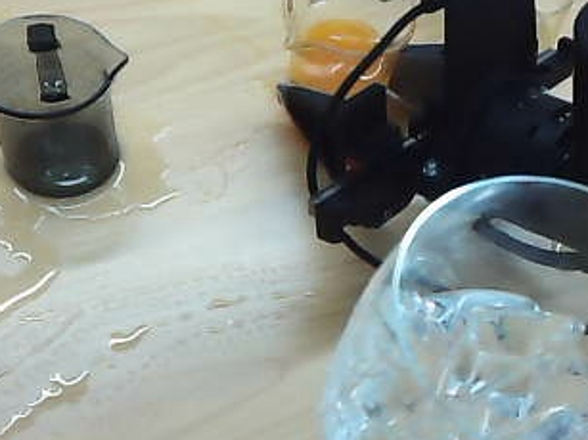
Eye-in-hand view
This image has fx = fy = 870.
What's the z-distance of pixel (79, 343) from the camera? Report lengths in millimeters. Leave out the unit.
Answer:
365
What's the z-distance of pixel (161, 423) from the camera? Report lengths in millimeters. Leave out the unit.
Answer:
348
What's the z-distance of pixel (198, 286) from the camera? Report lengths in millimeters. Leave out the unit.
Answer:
385
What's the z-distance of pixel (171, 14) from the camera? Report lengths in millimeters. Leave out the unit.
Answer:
482
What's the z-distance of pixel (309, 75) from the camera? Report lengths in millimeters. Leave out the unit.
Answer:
421
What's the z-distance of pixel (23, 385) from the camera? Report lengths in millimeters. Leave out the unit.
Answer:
353
